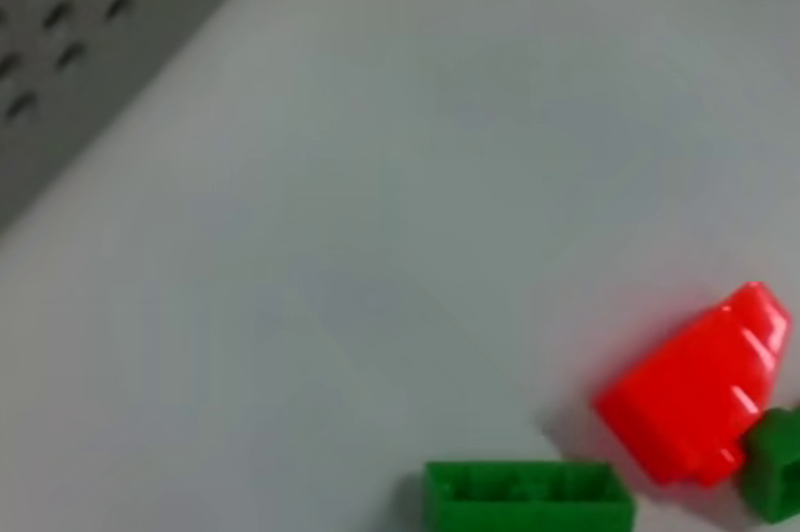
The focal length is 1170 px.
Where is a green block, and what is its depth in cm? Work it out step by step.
Position in the image: (527, 511)
Edge pixels: (423, 514), (635, 514)
Size in pixels = 635 − 423 = 212 px
True size ≈ 3.3 cm
Distance = focal length × true size ÷ size in pixels = 1170 × 3.3 ÷ 212 = 18.2 cm
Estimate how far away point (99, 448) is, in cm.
19.0
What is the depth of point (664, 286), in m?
0.208
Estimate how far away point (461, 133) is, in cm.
21.0
